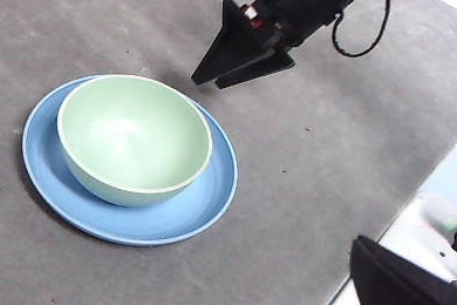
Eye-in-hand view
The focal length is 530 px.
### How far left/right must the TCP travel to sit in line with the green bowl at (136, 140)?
The left-right offset of the green bowl at (136, 140) with respect to the end effector is 2.1 cm left.

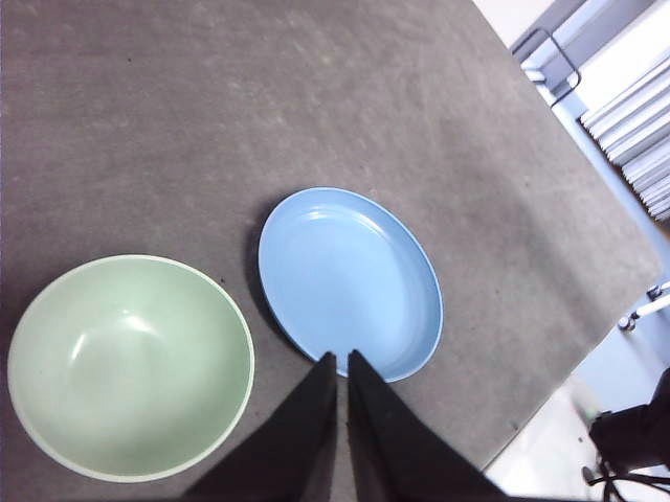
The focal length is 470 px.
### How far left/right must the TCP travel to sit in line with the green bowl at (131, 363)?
The left-right offset of the green bowl at (131, 363) with respect to the end effector is 14.4 cm left.

